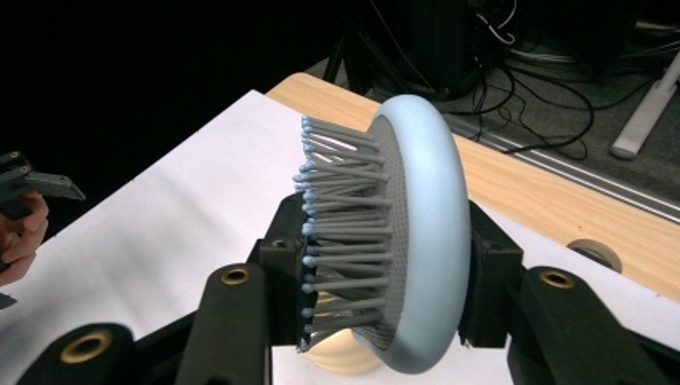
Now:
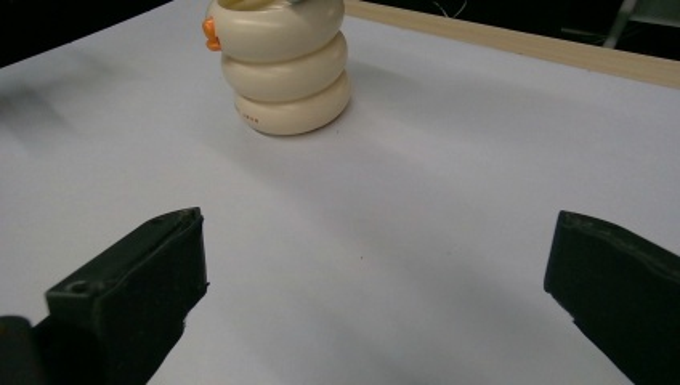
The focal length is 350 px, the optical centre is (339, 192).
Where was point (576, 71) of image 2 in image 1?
[643, 292]
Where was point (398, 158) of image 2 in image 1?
out of view
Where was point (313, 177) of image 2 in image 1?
out of view
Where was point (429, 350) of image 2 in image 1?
out of view
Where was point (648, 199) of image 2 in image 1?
out of view
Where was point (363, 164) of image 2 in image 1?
out of view
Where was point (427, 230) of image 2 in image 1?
out of view
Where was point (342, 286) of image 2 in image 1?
out of view
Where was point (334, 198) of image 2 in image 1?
out of view
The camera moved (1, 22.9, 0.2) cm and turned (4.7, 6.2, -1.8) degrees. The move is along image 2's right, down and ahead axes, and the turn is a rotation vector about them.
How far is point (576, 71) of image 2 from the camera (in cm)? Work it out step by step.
Match in image 1: (643, 292)
Lens distortion: small
Corrected for the turn = (643, 292) rotated by (-4.7, -6.2, 1.8) degrees = (586, 323)
Shift in y = 323 - 71 = 252 px
Pixels from centre = 323 - 192 = 131 px
Depth = (focal length * move down - pixels from centre * move ahead) / shift = (350 * 22.9 - 131 * 0.2) / 252 = (8015 - 26.2) / 252 = 7988.8 / 252 = 31.7 cm
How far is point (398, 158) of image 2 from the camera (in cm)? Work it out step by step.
Match in image 1: out of view, so can't triangulate
Depth by eye ~ 26.4 cm
